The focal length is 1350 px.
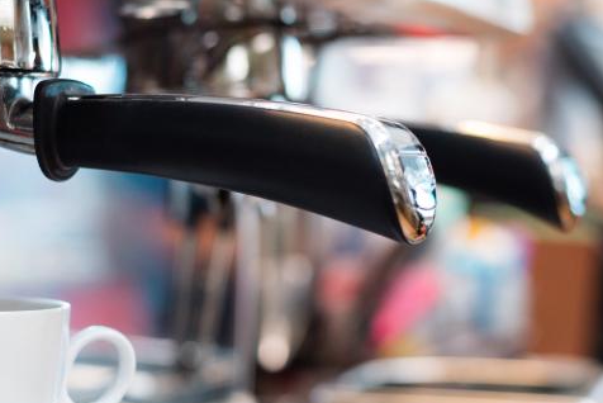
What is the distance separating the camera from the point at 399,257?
142cm

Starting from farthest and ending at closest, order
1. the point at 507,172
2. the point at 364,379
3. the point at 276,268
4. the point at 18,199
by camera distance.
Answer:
the point at 276,268 → the point at 364,379 → the point at 18,199 → the point at 507,172

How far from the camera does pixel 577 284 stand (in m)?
1.77

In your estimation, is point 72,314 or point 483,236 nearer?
point 72,314

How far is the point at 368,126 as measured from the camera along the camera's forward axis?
436mm

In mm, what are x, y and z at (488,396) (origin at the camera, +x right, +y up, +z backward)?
(142, -148, -1023)

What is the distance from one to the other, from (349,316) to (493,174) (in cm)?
78

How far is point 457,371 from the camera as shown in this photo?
3.75 ft

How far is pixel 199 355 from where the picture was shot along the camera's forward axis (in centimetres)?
100

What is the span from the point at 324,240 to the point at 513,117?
0.76 meters

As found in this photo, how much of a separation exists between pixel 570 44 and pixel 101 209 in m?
1.17

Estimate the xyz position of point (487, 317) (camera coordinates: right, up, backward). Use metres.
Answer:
(0.23, -0.15, -1.69)

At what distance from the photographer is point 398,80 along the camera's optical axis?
1942 mm

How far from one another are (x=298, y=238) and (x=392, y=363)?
0.30 m

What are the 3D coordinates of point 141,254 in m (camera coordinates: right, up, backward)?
(-0.12, -0.04, -0.99)

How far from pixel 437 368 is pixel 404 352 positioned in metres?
0.34

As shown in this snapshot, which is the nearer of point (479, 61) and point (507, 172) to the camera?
point (507, 172)

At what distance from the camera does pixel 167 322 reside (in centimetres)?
101

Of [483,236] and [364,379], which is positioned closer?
[364,379]

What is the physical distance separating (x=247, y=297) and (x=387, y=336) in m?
0.42

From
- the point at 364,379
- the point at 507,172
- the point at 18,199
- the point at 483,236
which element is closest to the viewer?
the point at 507,172

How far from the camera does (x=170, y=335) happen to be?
101cm

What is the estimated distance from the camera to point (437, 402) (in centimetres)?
101
